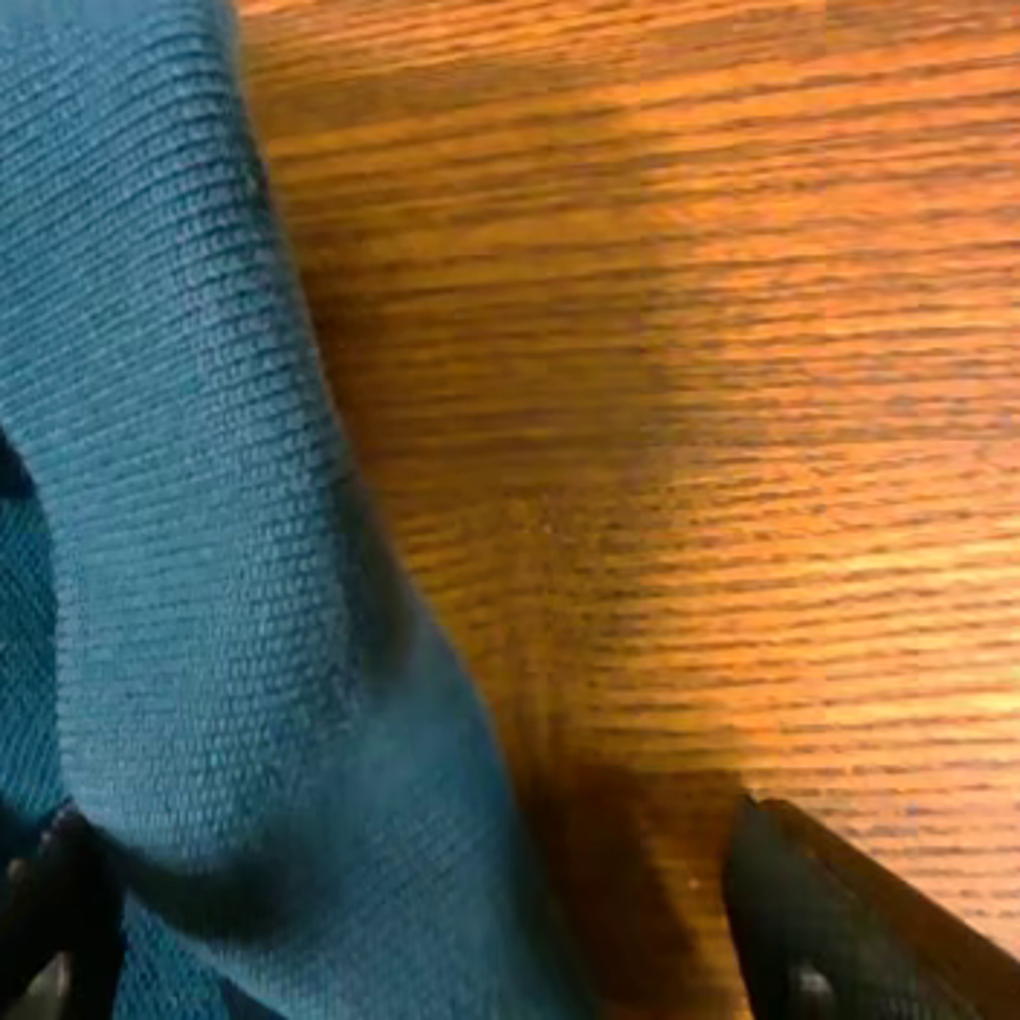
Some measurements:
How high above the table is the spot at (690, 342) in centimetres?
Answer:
about 0.0 cm
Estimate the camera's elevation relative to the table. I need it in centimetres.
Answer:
about 10.4 cm
